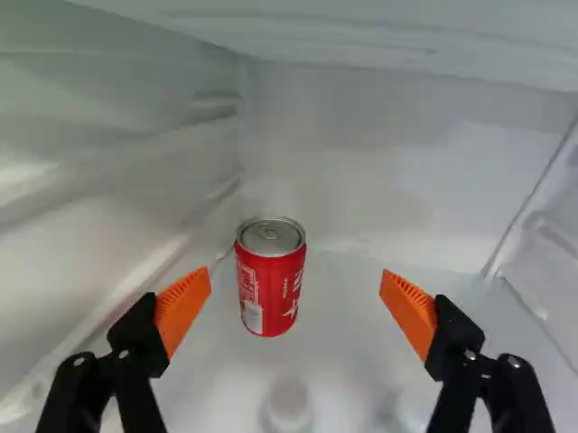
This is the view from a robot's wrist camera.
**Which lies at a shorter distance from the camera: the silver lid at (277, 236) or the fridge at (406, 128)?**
silver lid

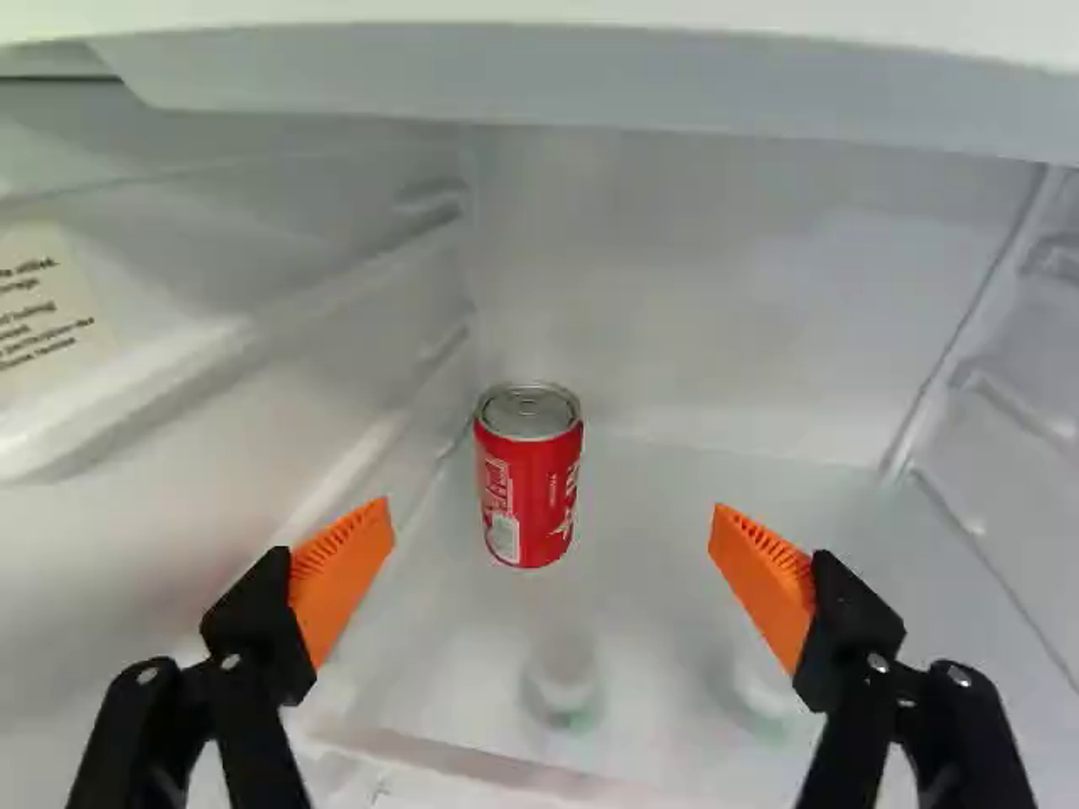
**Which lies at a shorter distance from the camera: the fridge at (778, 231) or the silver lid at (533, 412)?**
silver lid

